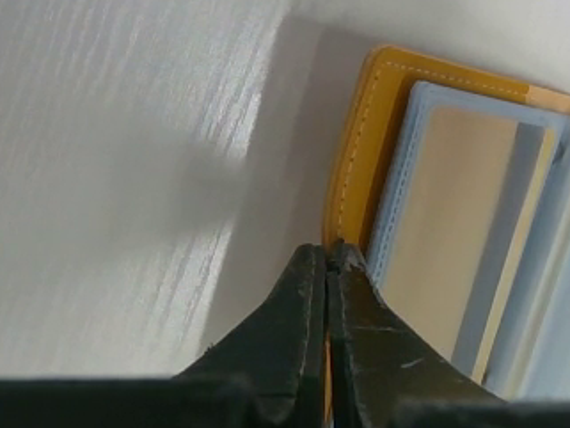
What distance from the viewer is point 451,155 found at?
0.163 meters

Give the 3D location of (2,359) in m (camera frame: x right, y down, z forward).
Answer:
(-0.060, 0.031, 0.153)

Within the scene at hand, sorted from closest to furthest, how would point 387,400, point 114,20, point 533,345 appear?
1. point 387,400
2. point 114,20
3. point 533,345

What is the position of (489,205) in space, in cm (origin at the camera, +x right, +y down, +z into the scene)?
(5.2, -0.2, 17.4)

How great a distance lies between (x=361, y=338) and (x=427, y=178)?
0.077 meters

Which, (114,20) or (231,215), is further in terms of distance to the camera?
(231,215)

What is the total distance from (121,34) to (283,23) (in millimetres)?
35

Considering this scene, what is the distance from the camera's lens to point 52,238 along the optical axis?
148 millimetres

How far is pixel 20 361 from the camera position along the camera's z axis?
0.507ft

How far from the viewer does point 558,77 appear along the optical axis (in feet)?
0.610

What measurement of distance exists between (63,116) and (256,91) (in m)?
0.041

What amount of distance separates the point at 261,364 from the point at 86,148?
77 mm

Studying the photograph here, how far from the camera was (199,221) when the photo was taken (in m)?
0.159

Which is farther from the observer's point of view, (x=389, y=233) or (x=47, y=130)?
(x=389, y=233)

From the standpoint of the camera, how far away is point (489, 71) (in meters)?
0.167

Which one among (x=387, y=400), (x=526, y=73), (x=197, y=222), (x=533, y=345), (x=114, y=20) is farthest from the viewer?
(x=533, y=345)

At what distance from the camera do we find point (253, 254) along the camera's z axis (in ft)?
0.550

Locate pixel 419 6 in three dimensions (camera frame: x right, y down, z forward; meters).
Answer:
(0.032, -0.050, 0.162)

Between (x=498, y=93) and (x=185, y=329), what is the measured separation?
96 mm

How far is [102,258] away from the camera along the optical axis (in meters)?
0.154

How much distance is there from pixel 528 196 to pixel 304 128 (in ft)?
0.210

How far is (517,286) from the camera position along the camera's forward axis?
0.190 m

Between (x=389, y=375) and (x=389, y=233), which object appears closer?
(x=389, y=375)
